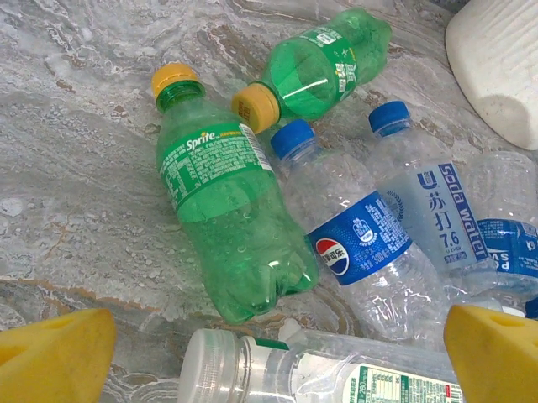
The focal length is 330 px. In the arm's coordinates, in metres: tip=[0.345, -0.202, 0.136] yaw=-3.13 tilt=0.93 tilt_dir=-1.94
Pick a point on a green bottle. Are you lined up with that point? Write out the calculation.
Green bottle: at (255, 253)
Where the gripper would land if lowered straight down: (201, 331)
Gap right in the image ≈ 0.015 m
Gap up in the image ≈ 0.035 m
Image right, in the arm's axes = (cos(yaw), sin(yaw)) = (cos(-3.13), sin(-3.13)) = (-1.000, -0.012)
Image up, in the arm's axes = (-sin(yaw), cos(yaw)) = (0.012, -1.000)
Move = gap right · image right + gap up · image up = 0.015 · (-1.000, -0.012) + 0.035 · (0.012, -1.000) = (-0.015, -0.035) m
Goal = tip + move = (0.345, -0.202) + (-0.015, -0.035) = (0.330, -0.237) m
Distance to move = √((-0.015)² + (-0.035)²) = 0.038 m
Lined up (within 0.02 m)? 0.038 ≥ 0.02, so no
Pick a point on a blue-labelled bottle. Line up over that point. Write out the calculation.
Blue-labelled bottle: at (414, 171)
Where the gripper would land if lowered straight down: (201, 331)
Gap right in the image ≈ 0.140 m
Gap up in the image ≈ 0.109 m
Image right, in the arm's axes = (cos(yaw), sin(yaw)) = (cos(-3.13), sin(-3.13)) = (-1.000, -0.012)
Image up, in the arm's axes = (-sin(yaw), cos(yaw)) = (0.012, -1.000)
Move = gap right · image right + gap up · image up = 0.140 · (-1.000, -0.012) + 0.109 · (0.012, -1.000) = (-0.139, -0.111) m
Goal = tip + move = (0.345, -0.202) + (-0.139, -0.111) = (0.206, -0.313) m
Distance to move = √((-0.139)² + (-0.111)²) = 0.178 m
Lined up to begin with (within 0.02 m)? 0.178 ≥ 0.02, so no
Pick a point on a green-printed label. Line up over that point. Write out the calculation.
Green-printed label: at (337, 48)
Where the gripper would land if lowered straight down: (201, 331)
Gap right in the image ≈ 0.071 m
Gap up in the image ≈ 0.186 m
Image right, in the arm's axes = (cos(yaw), sin(yaw)) = (cos(-3.13), sin(-3.13)) = (-1.000, -0.012)
Image up, in the arm's axes = (-sin(yaw), cos(yaw)) = (0.012, -1.000)
Move = gap right · image right + gap up · image up = 0.071 · (-1.000, -0.012) + 0.186 · (0.012, -1.000) = (-0.069, -0.187) m
Goal = tip + move = (0.345, -0.202) + (-0.069, -0.187) = (0.276, -0.389) m
Distance to move = √((-0.069)² + (-0.187)²) = 0.199 m
Lined up to begin with (within 0.02 m)? 0.199 ≥ 0.02, so no
